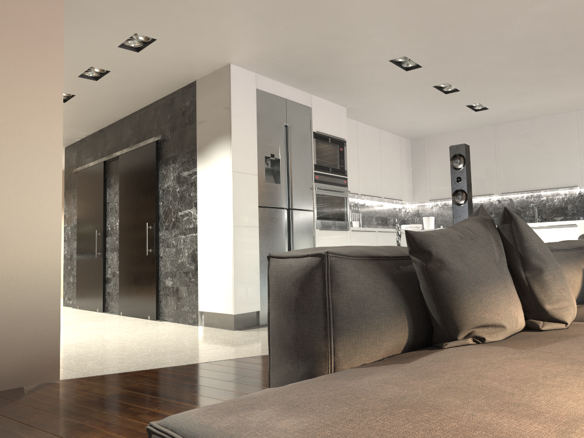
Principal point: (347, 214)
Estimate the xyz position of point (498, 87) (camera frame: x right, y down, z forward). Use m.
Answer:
(1.72, -1.44, 5.70)

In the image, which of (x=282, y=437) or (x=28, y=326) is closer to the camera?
(x=282, y=437)

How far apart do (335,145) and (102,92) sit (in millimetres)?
2631

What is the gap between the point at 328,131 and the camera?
595cm

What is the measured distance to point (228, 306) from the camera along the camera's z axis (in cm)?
462

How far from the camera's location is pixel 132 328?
16.4 feet

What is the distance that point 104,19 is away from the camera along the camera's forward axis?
3.81m

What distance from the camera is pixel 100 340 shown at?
168 inches

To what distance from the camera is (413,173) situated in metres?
8.17

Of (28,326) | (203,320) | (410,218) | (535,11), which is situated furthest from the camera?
(410,218)

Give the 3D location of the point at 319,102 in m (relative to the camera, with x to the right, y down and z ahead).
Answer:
(-0.33, -1.30, 5.84)

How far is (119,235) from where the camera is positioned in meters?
6.28

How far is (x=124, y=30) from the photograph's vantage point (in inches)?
157

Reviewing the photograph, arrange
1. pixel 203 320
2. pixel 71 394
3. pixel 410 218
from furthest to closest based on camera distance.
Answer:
pixel 410 218, pixel 203 320, pixel 71 394

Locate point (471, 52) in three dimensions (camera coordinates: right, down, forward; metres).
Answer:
(1.16, -1.50, 4.68)

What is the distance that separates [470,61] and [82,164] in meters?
5.72

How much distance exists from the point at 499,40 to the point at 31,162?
371 centimetres

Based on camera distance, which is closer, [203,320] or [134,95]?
[203,320]

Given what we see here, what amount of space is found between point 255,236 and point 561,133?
179 inches

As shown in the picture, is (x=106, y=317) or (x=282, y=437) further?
(x=106, y=317)

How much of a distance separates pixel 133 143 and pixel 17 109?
3435 millimetres

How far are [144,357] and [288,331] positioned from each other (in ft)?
8.36

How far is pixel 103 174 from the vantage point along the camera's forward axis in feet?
22.0
